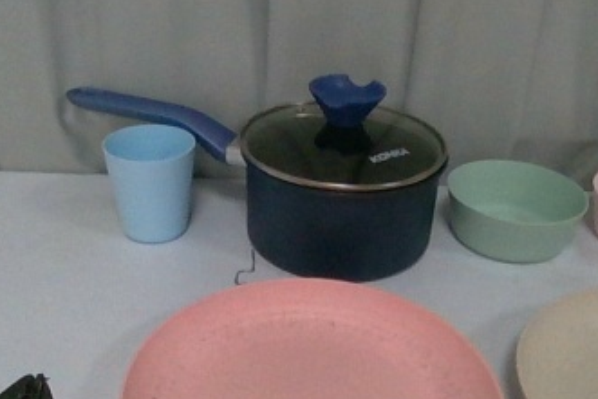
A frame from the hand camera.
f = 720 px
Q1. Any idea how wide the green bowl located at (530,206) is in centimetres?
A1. 11.2

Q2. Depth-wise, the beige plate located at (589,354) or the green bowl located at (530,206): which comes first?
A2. beige plate

